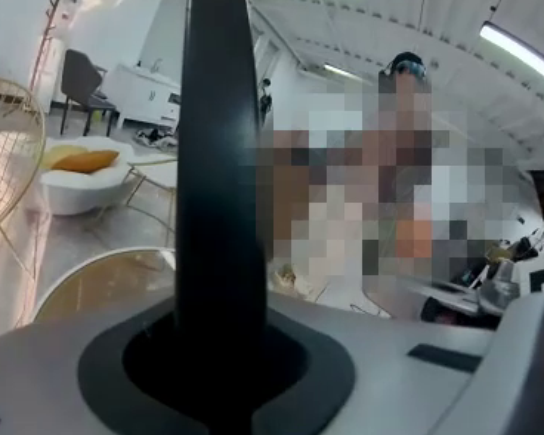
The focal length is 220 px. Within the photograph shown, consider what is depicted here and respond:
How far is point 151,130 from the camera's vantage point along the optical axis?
239.0cm

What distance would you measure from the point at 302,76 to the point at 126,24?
4.100 metres

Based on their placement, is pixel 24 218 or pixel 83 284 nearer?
pixel 83 284

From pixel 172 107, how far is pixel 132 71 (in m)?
0.817

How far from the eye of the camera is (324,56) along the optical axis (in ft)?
14.260

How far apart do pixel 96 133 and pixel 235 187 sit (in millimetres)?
2559

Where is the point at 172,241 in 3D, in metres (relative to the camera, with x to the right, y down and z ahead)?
(-0.587, 0.165, 1.265)

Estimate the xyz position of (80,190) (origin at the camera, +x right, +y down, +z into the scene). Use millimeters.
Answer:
(-812, -85, 729)

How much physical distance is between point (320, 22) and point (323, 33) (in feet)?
1.386

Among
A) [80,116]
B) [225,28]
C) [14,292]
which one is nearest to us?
[225,28]

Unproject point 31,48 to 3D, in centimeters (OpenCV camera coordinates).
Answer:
(-242.2, -170.0, 100.1)

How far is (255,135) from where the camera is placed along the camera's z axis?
0.244ft

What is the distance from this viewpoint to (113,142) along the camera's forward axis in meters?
1.265

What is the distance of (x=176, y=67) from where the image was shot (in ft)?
9.031

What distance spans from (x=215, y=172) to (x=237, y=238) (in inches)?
0.96

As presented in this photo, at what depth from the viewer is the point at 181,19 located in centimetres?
226.9

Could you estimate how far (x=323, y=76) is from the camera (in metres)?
4.706

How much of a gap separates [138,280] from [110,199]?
25.76 inches

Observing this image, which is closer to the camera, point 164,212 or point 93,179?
point 93,179

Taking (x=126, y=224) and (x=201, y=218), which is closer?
(x=201, y=218)

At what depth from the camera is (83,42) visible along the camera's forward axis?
4.667 feet

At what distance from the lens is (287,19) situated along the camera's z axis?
11.392 ft

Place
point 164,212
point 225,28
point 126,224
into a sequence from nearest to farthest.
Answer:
point 225,28 → point 126,224 → point 164,212
